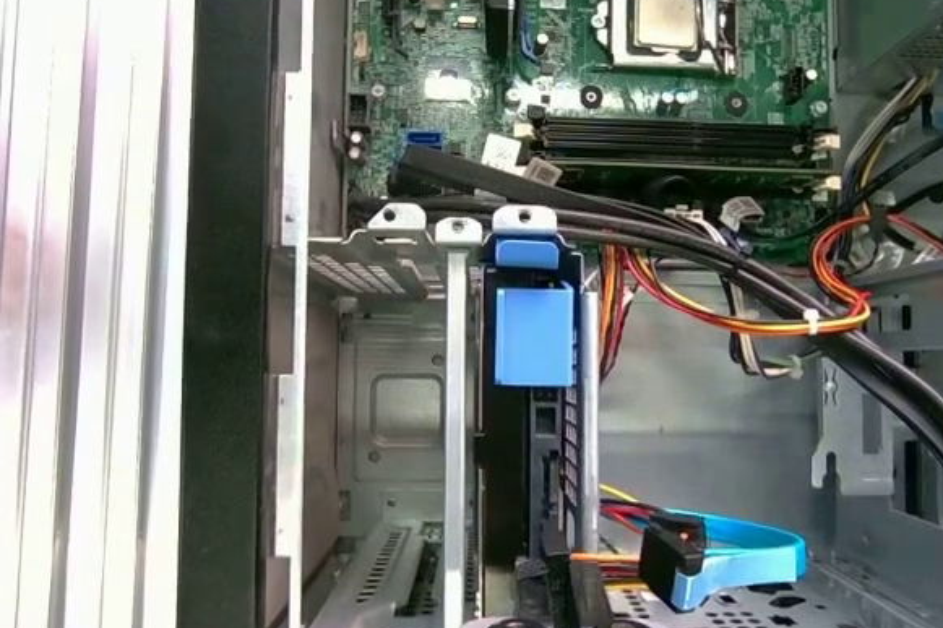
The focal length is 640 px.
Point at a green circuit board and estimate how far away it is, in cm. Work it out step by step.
Location: (424, 75)
Edge pixels: (349, 65), (828, 65)
Size in pixels = 828 - 349 = 479 px
True size ≈ 24.3 cm
Depth = focal length * true size / size in pixels = 640 * 24.3 / 479 = 32.5 cm
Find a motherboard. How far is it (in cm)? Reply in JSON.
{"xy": [651, 65], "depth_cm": 31.7}
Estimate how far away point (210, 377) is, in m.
0.15
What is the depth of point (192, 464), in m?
0.15
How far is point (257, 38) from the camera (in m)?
0.15
